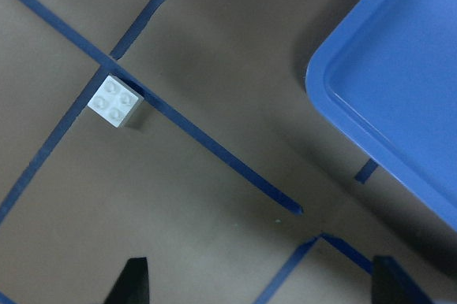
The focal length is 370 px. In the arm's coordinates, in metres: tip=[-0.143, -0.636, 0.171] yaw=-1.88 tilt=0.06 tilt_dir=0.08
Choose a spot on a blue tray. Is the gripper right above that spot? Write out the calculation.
Blue tray: at (395, 77)
Where the gripper would land: (253, 183)
Gap right in the image ≈ 0.125 m
Gap up in the image ≈ 0.093 m
Image right, in the arm's axes = (cos(yaw), sin(yaw)) = (cos(-1.88), sin(-1.88)) = (-0.304, -0.953)
Image up, in the arm's axes = (-sin(yaw), cos(yaw)) = (0.953, -0.304)
Move = gap right · image right + gap up · image up = 0.125 · (-0.304, -0.953) + 0.093 · (0.953, -0.304) = (0.051, -0.147) m
Target = tip + move = (-0.143, -0.636) + (0.051, -0.147) = (-0.092, -0.783) m
Distance to move = √(0.051² + (-0.147)²) = 0.156 m
Lined up (within 0.02 m)? 0.156 ≥ 0.02, so no
